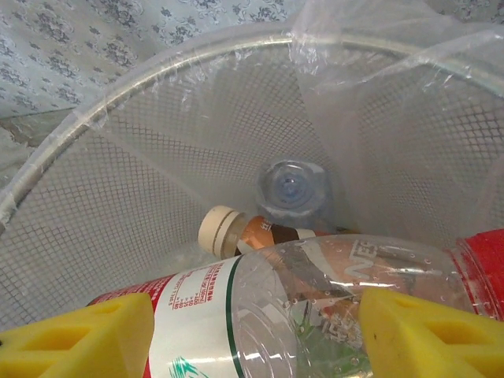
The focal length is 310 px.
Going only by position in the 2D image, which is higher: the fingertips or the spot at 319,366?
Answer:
the fingertips
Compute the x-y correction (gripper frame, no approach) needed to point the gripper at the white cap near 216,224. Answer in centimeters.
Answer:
left: 2.4 cm and down: 3.0 cm
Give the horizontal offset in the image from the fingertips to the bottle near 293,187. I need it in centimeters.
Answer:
right: 2.7 cm
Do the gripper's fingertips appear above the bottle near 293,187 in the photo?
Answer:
no
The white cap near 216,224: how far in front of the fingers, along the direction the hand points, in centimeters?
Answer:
~9.4 cm
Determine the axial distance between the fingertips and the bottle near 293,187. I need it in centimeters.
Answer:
~12.4 cm
